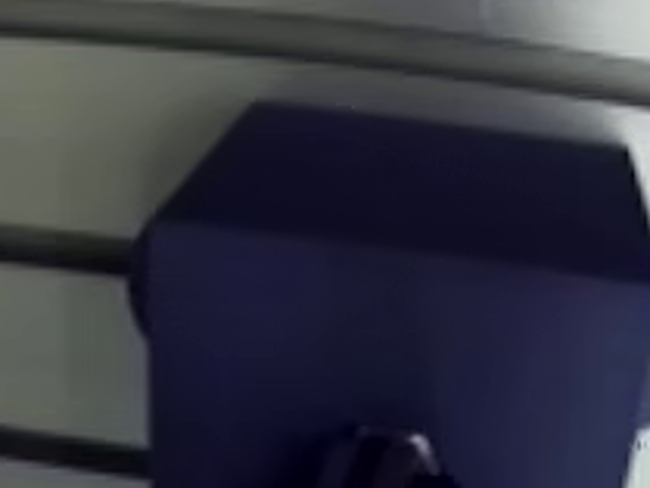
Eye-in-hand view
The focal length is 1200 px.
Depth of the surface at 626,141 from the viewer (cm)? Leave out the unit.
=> 22.6
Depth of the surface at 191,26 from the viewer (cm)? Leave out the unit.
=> 23.9
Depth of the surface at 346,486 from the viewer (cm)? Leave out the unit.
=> 16.0
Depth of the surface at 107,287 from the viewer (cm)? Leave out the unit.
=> 25.6
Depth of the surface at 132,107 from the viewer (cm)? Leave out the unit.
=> 24.1
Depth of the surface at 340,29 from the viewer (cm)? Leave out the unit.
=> 23.4
